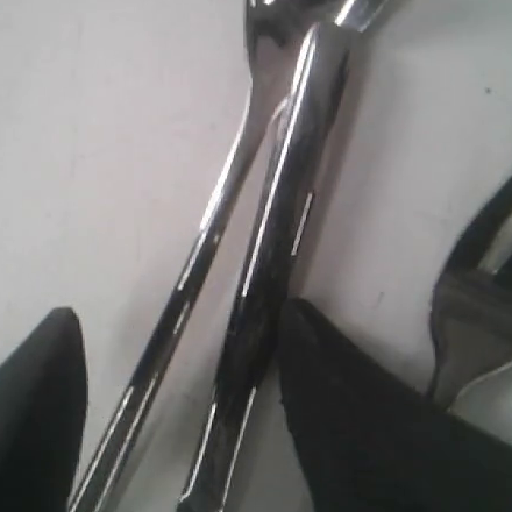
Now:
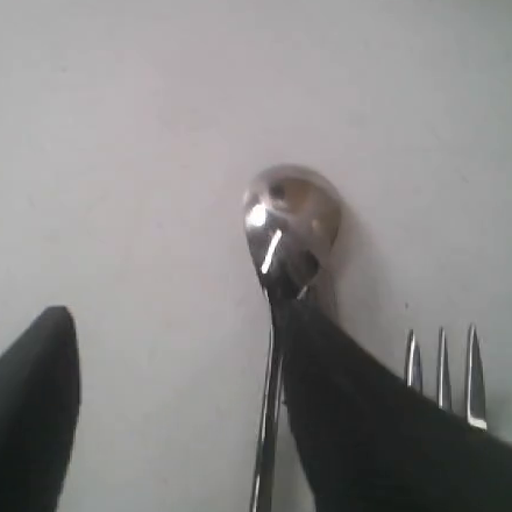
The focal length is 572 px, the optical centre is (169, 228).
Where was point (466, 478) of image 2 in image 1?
on the gripper
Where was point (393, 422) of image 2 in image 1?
on the gripper
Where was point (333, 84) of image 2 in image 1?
out of view
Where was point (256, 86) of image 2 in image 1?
out of view
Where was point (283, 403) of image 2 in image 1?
on the gripper
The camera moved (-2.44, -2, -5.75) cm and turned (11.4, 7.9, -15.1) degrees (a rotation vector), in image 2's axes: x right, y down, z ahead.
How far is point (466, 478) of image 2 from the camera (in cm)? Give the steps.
In image 1: it moves with the camera, so can't triangulate
Estimated depth ≈ 6.5 cm
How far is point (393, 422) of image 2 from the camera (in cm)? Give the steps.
In image 1: it moves with the camera, so can't triangulate
Estimated depth ≈ 7.6 cm
